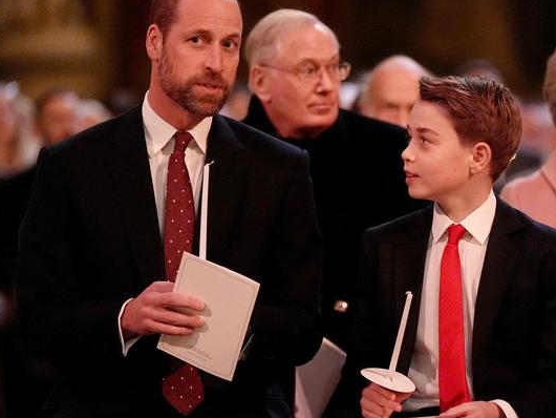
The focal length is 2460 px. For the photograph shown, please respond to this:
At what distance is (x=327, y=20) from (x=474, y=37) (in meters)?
1.81

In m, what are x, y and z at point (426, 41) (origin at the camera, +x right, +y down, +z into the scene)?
(1.74, -1.96, 28.81)

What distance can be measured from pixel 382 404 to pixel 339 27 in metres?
21.8

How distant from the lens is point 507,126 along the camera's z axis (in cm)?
731

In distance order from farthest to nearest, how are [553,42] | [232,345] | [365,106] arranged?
[553,42], [365,106], [232,345]

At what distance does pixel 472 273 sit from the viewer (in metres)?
7.21

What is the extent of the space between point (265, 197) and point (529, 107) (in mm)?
18527

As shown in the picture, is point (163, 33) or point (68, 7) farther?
point (68, 7)

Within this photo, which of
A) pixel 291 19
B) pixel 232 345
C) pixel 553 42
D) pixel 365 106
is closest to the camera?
pixel 232 345

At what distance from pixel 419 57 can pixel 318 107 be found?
19096 millimetres

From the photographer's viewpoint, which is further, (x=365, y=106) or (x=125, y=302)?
(x=365, y=106)

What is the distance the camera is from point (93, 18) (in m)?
28.5

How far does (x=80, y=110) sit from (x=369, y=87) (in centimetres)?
531

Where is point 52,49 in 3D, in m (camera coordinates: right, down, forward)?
(-2.61, -1.84, 28.45)

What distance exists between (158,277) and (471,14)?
22070mm

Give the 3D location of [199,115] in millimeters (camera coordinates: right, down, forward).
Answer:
(-233, -280, 7337)

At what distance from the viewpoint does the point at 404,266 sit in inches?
287

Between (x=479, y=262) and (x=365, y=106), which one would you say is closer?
(x=479, y=262)

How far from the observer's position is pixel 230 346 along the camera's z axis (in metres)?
6.52

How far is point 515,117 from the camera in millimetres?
7350

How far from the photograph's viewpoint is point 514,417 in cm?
673

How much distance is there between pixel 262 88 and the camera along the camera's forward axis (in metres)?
10.0

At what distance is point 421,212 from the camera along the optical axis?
7525 mm
